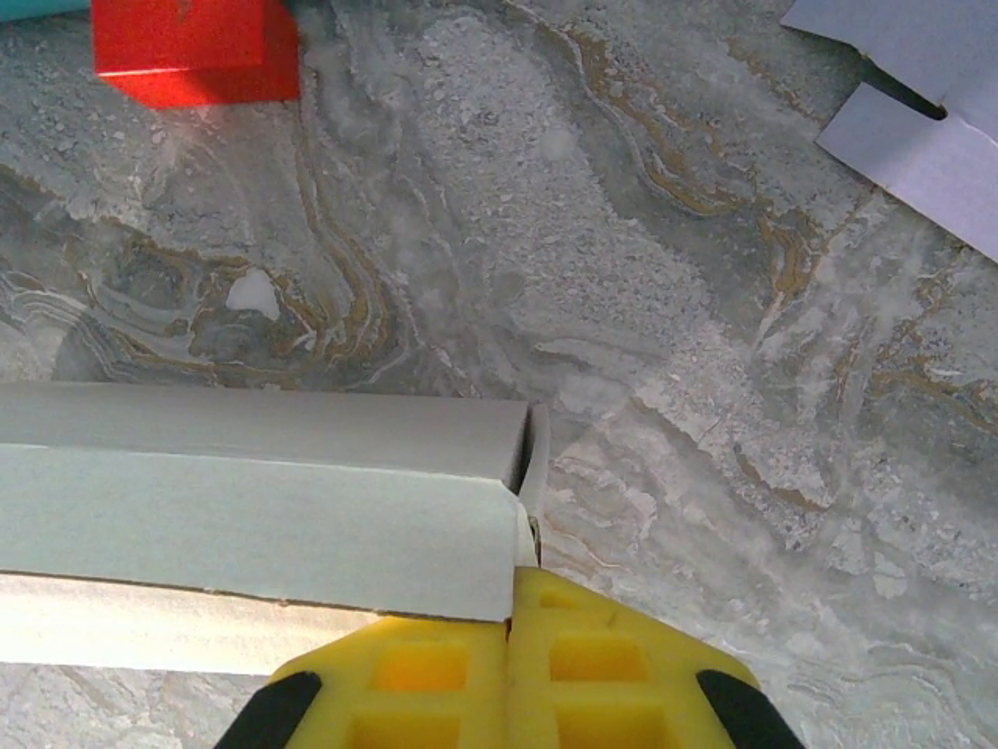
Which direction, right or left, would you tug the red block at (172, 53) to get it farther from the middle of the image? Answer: left
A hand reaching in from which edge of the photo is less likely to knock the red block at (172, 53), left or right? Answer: right
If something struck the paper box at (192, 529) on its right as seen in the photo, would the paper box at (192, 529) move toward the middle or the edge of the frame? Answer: the edge
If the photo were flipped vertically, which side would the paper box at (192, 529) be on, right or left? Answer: left
